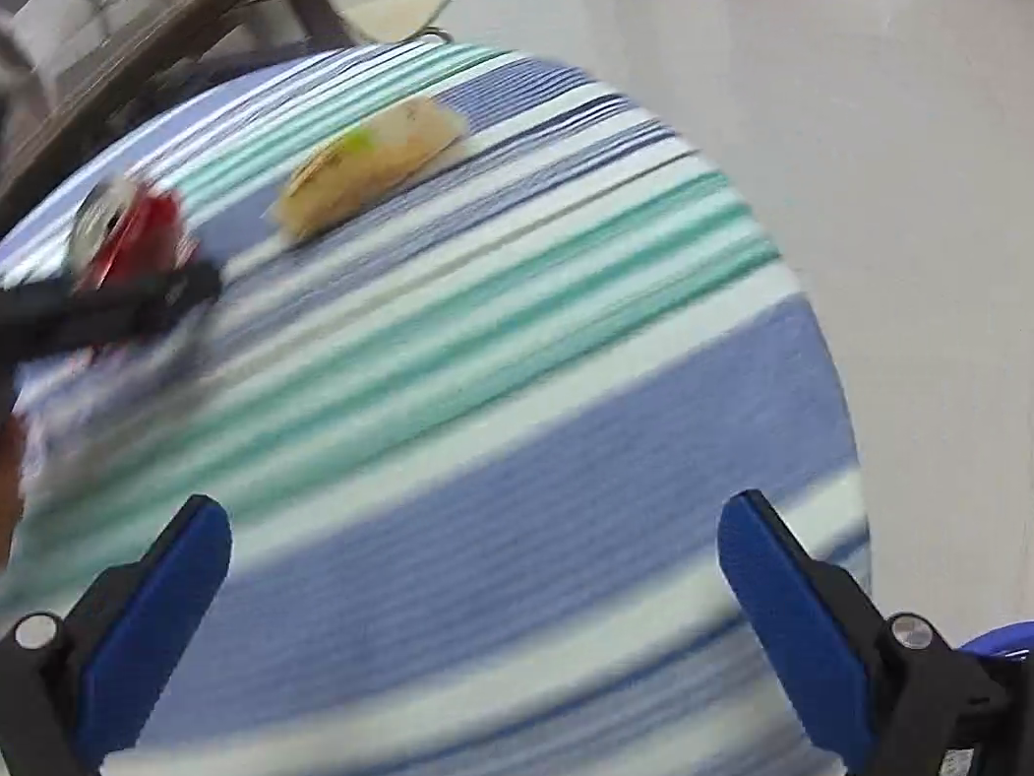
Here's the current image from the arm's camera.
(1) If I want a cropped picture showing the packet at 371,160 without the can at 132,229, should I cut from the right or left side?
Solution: Left
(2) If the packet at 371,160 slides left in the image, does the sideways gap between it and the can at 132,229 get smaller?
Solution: Yes
